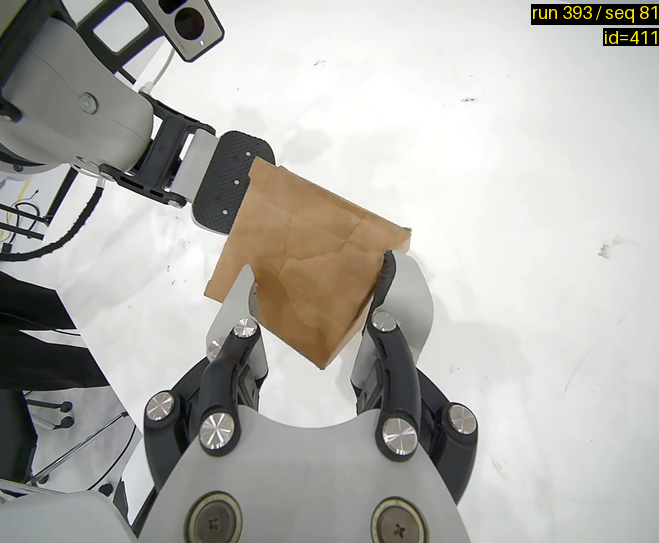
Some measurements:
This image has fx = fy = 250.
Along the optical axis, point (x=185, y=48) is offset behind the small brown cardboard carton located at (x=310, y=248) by 3.6 cm.
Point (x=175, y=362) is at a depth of 25.9 cm.
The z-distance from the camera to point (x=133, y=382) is 27.5 cm.
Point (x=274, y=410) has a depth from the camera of 20.8 cm.
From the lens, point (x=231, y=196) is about 13.4 cm away.
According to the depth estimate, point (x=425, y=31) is 23.5 cm from the camera.
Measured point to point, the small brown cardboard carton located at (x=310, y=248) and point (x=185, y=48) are 16.3 cm apart.
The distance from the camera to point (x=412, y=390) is 6.7 cm.
